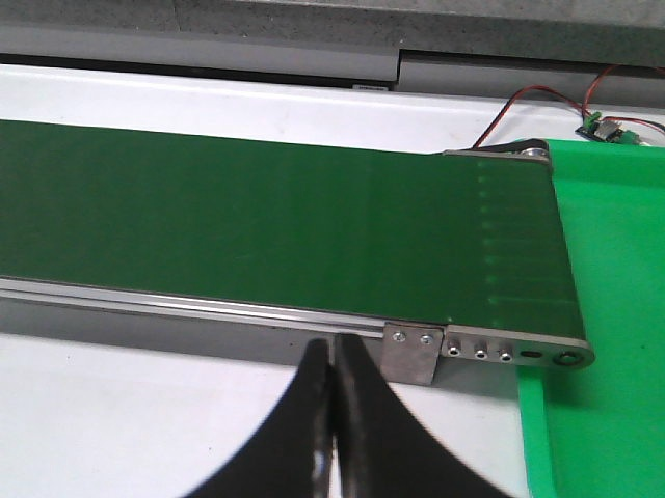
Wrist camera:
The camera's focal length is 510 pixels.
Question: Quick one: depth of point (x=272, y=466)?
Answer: 6.7 cm

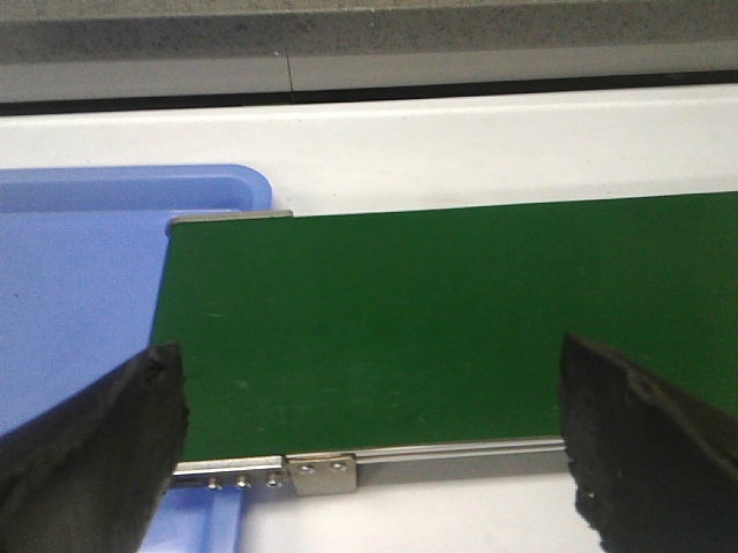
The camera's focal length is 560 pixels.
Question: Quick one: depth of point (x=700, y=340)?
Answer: 30.9 cm

